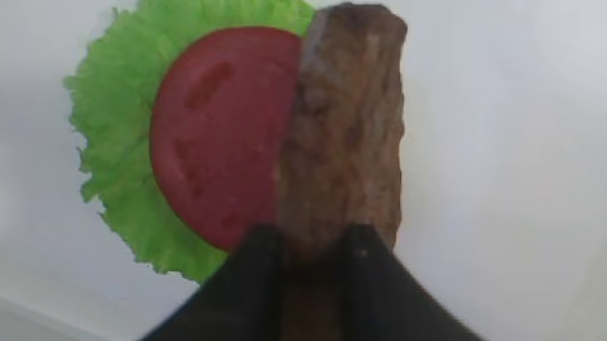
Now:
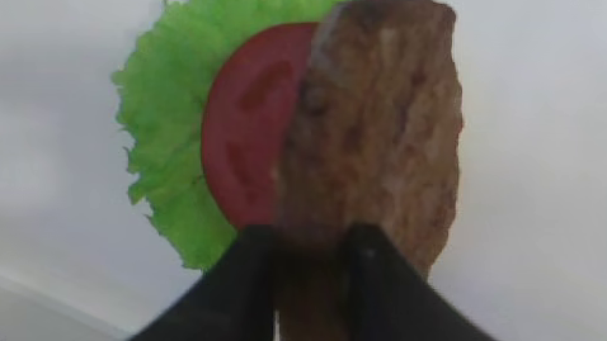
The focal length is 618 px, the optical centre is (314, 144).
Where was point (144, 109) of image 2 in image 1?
[95, 111]
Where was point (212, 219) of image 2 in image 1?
[162, 214]
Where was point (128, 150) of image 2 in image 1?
[81, 150]
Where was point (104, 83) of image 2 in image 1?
[57, 89]
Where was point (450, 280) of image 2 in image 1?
hidden
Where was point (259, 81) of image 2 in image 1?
[204, 82]
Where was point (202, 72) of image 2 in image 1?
[150, 76]
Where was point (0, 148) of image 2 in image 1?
out of view
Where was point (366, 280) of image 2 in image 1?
on the gripper
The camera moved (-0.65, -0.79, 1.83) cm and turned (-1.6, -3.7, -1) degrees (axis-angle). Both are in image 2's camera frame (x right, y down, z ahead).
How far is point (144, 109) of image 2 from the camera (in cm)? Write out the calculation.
Same point in image 1: (95, 111)
Lens distortion: small
Corrected for the turn = (95, 111) rotated by (1.6, 3.7, 1) degrees = (139, 91)
Parallax in y = 91 - 109 = -18 px
Pixels from centre = 91 - 144 = -53 px
Depth = (focal length * move down - pixels from centre * move ahead) / parallax = (618 * (-0.79) - (-53) * 1.83) / (-18) = (-488.22 - (-96.99)) / (-18) = -391.23 / (-18) = 21.7 cm
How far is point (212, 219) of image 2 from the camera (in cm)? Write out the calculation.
Same point in image 1: (162, 214)
Lens distortion: small
Corrected for the turn = (162, 214) rotated by (1.6, 3.7, 1) degrees = (203, 193)
Parallax in y = 193 - 219 = -26 px
Pixels from centre = 193 - 144 = 49 px
Depth = (focal length * move down - pixels from centre * move ahead) / parallax = (618 * (-0.79) - 49 * 1.83) / (-26) = (-488.22 - 89.67) / (-26) = -577.89 / (-26) = 22.2 cm
